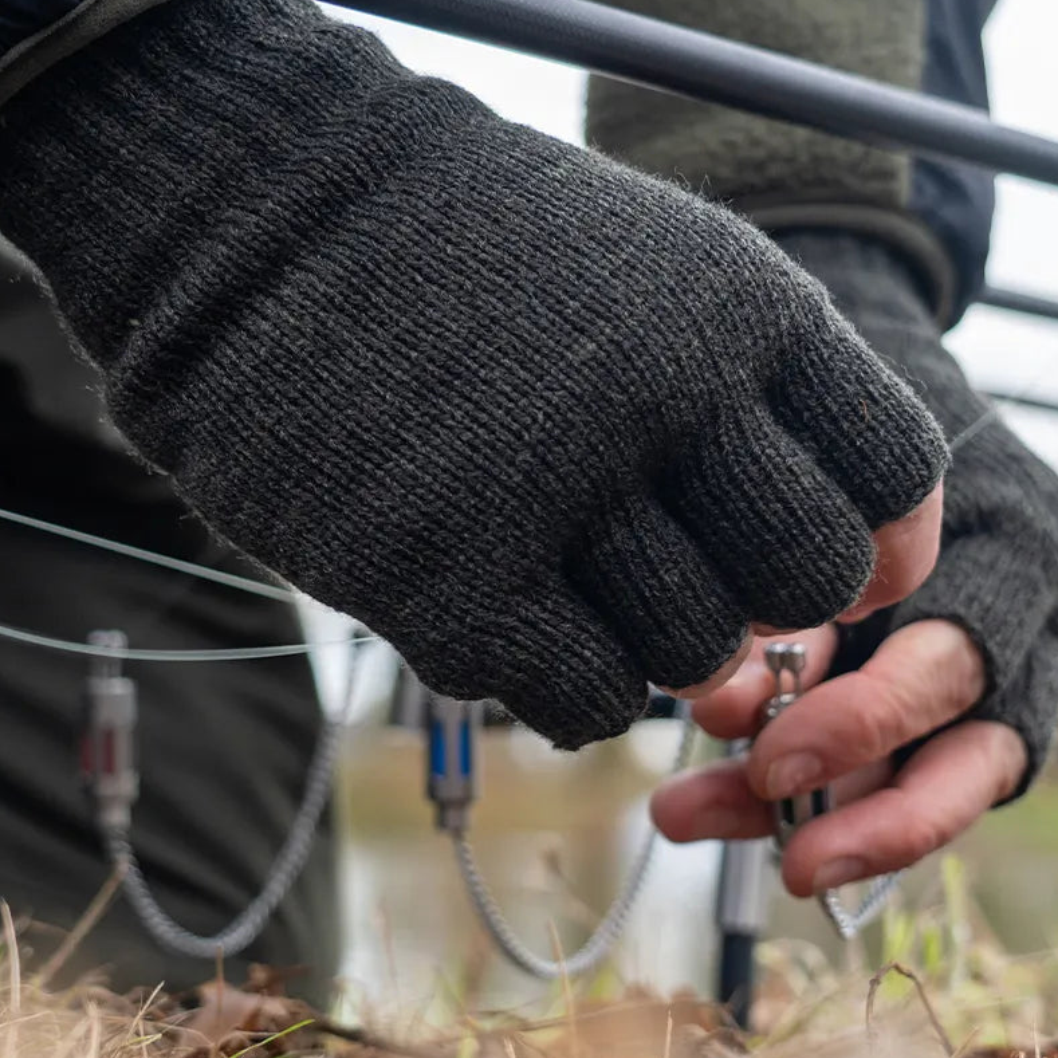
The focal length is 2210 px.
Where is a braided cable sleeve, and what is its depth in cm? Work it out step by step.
Pixel: (280, 862)
Edge pixels: (157, 943), (366, 651)
Apparent span = sqrt((366 - 157)^2 + (943 - 651)^2) = 359 px
Real span: about 10.8 cm
Distance from the camera = focal length * real span / apparent span = 2210 * 10.8 / 359 = 66.5 cm
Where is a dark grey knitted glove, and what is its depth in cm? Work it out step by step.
Pixel: (451, 356)
Edge pixels: (8, 106), (853, 589)
Apparent span = sqrt((853 - 8)^2 + (589 - 106)^2) = 973 px
Real span: about 17.9 cm
Distance from the camera = focal length * real span / apparent span = 2210 * 17.9 / 973 = 40.7 cm
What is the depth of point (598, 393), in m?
0.39
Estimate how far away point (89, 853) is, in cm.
67.0
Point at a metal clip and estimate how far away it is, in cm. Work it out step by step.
Pixel: (774, 706)
Edge pixels: (782, 644), (785, 845)
Apparent span = sqrt((785 - 782)^2 + (845 - 644)^2) = 201 px
Real span: about 4.6 cm
Distance from the camera = focal length * real span / apparent span = 2210 * 4.6 / 201 = 50.6 cm
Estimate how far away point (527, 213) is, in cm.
40.6
